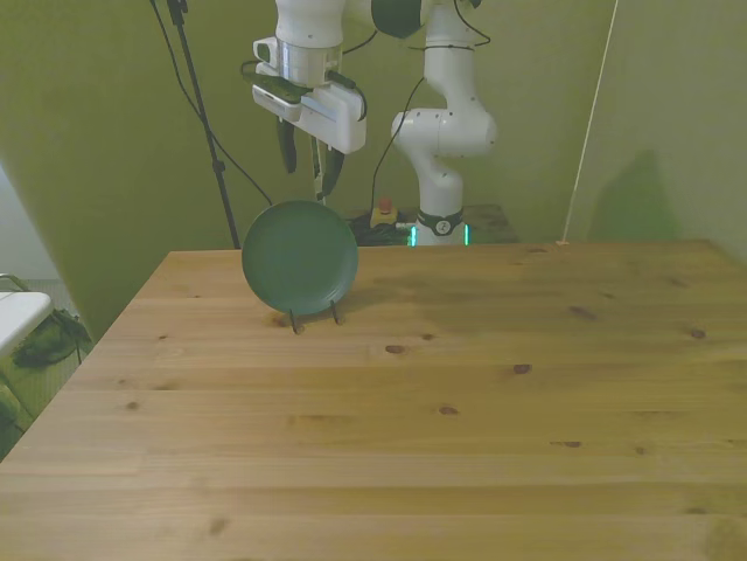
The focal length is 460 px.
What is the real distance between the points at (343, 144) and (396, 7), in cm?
17.7
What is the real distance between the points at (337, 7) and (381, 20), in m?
0.065
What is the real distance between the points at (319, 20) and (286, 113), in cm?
15.7
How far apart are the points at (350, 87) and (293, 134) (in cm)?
17.6
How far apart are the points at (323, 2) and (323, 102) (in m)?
0.116
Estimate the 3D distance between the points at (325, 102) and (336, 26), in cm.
9.1
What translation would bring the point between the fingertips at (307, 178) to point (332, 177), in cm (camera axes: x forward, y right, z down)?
-4.0, 4.4, 0.7
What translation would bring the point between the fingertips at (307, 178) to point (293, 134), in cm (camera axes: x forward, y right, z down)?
-2.2, -1.9, -6.4
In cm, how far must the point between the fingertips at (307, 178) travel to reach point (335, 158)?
8.8
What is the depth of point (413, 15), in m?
0.580
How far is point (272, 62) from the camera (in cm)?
61.0
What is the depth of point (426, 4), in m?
0.583
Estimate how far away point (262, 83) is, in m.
0.680
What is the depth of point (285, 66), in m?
0.589
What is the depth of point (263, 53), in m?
0.624
